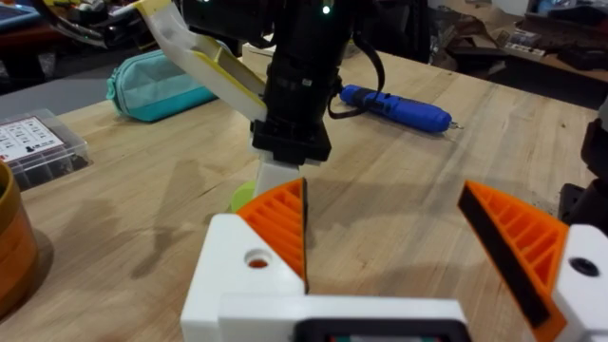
Is the teal pouch at <157, 80> in excess of 130cm from the lens?
no
nearer the camera? the orange bucket at <14, 248> or the blue screwdriver at <394, 106>
the orange bucket
Let me know the depth of pixel <294, 66>.
27.2cm
What's the camera's distance to pixel <317, 307>?
8.7cm
How far does pixel <584, 302> lie from the point of view of this shot?
9.6cm
What's the depth to pixel <401, 157>?
53.2cm
